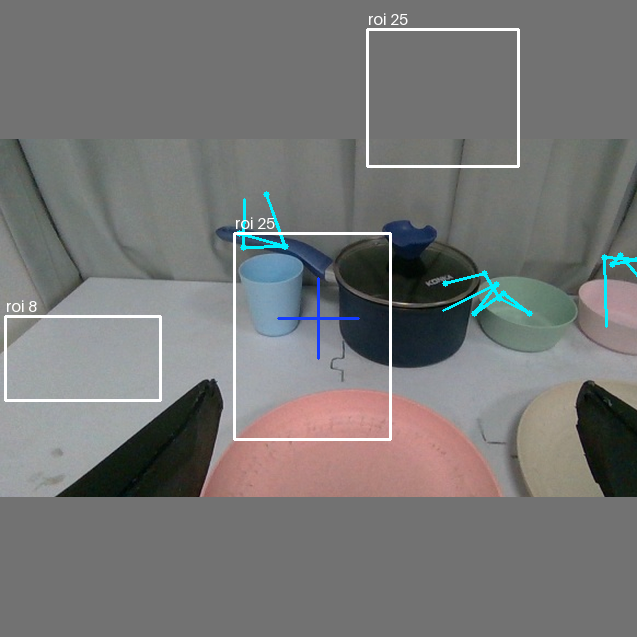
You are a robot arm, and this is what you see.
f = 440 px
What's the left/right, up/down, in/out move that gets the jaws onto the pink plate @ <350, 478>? 0.8 centimetres to the left / 25.7 centimetres down / 16.7 centimetres forward
